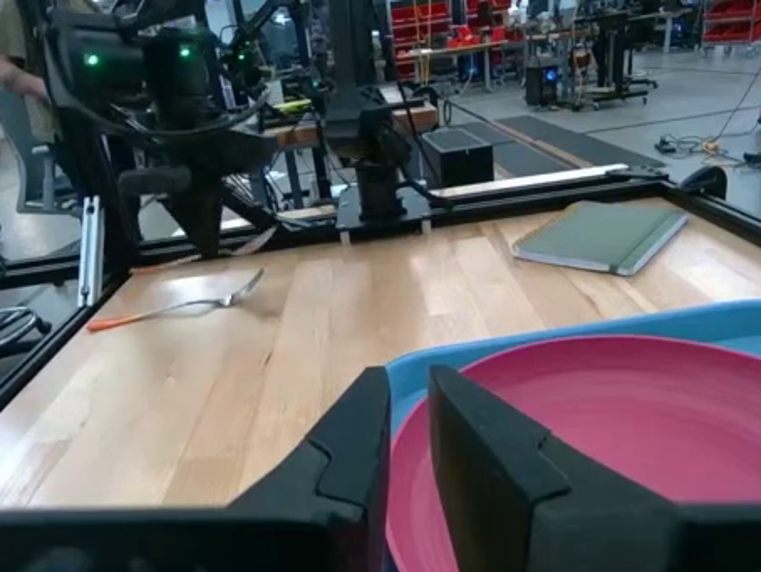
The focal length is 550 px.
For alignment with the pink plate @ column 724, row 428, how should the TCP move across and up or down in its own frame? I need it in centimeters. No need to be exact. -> It's 20 centimeters to the right and 12 centimeters down.
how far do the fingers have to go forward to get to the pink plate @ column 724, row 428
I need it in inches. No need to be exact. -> That'd be 7 inches.
